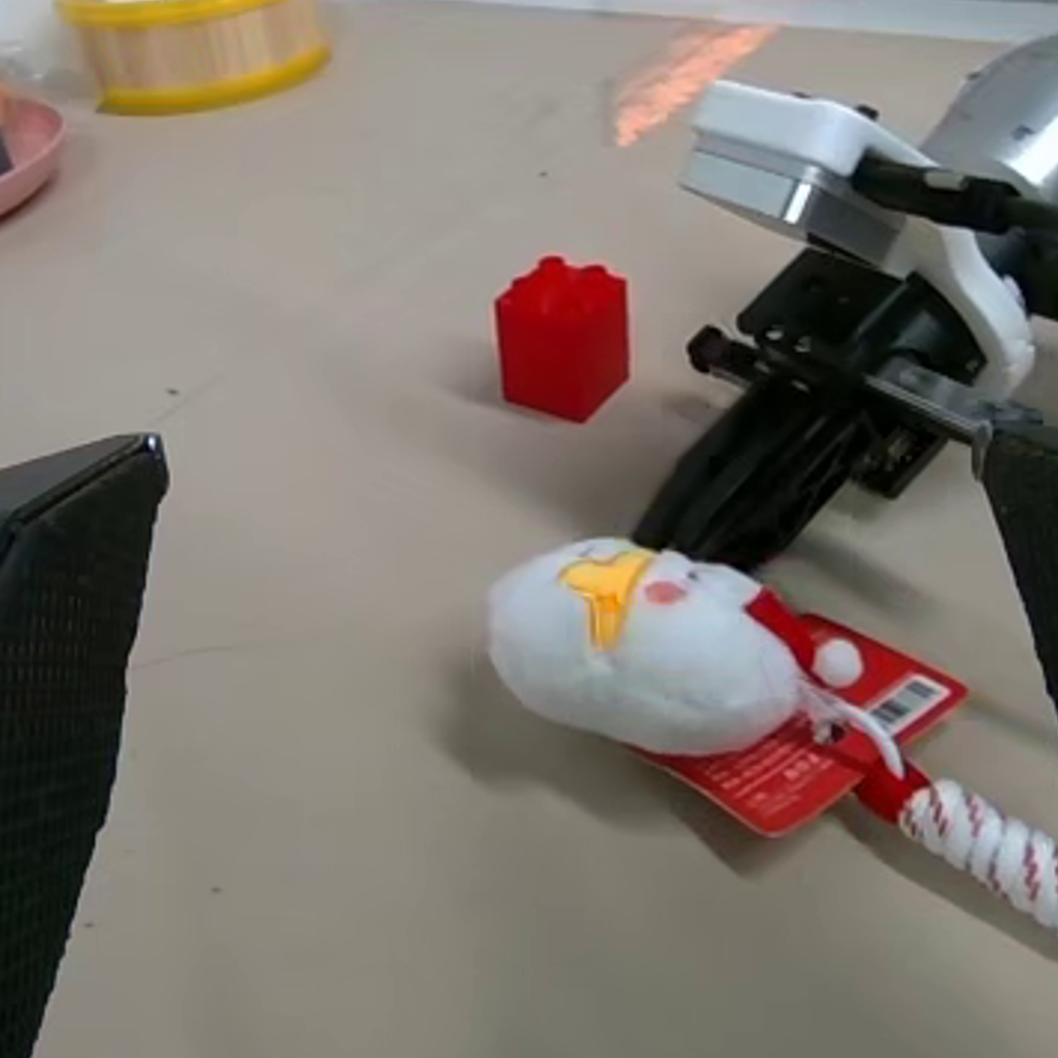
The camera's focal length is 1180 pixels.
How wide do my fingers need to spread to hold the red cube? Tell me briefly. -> Close to 4.3 cm.
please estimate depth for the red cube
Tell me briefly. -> 35.6 cm.
